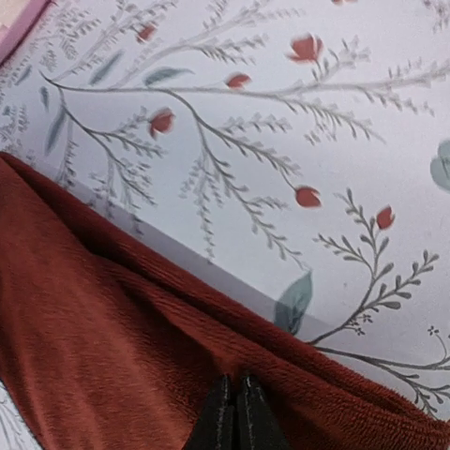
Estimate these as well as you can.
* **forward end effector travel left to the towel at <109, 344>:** 1.0 in
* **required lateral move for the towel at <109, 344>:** left
